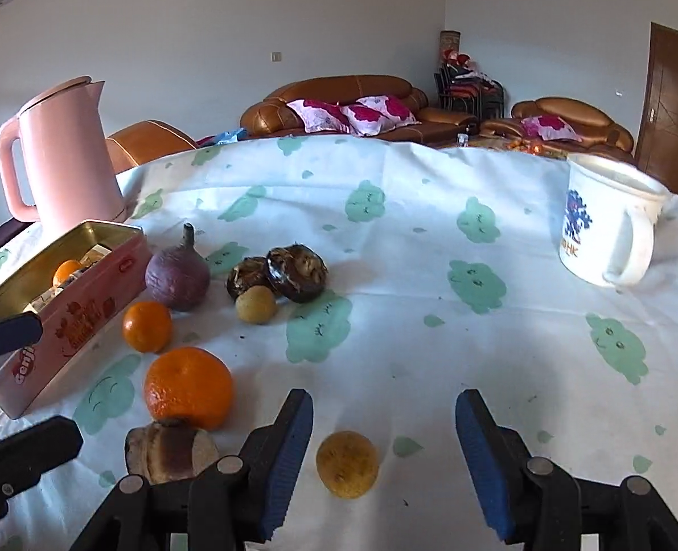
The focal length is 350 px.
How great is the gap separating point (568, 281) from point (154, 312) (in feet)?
1.03

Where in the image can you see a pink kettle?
[65,171]

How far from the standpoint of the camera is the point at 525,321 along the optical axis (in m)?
0.21

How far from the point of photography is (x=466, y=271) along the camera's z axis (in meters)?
0.26

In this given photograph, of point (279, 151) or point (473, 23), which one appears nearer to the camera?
point (279, 151)

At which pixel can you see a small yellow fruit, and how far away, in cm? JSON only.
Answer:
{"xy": [348, 465], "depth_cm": 12.2}

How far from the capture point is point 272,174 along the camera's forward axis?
0.42 meters

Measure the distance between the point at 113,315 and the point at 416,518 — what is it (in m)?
0.27

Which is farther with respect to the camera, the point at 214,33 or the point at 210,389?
the point at 214,33

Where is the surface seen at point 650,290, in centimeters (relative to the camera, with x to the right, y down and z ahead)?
(27.4, 0.6, 21.9)

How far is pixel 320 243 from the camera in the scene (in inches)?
12.16

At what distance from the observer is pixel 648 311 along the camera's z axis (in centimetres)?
20.0

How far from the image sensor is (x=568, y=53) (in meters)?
2.67

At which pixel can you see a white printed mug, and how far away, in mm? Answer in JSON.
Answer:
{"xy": [606, 228], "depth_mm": 210}

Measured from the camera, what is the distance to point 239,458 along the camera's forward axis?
7.6 cm

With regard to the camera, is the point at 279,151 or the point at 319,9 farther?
the point at 319,9

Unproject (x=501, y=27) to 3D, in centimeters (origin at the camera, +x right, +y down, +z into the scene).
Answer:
(179.7, -306.9, 308.8)

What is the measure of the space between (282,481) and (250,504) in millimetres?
17

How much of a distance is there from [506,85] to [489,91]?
14.94 inches

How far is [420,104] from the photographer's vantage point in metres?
3.33
